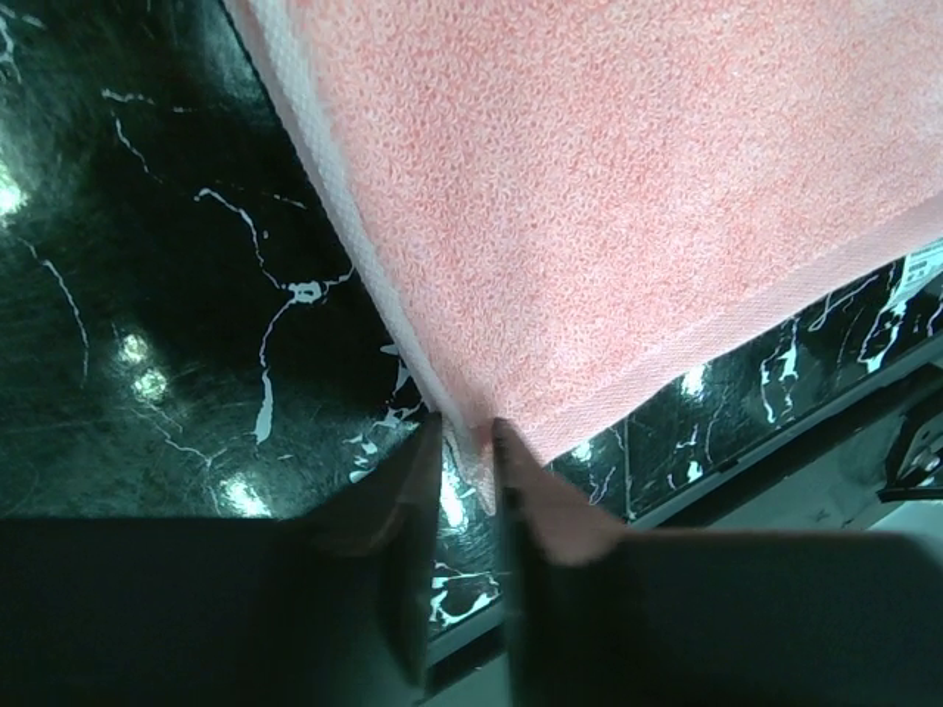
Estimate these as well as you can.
L/R of the small label w.r.t. gripper: right
L/R of the salmon-pink towel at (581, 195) w.r.t. gripper: right
the small label forward separation from the jaw tips along the gripper's axis (mm): 96
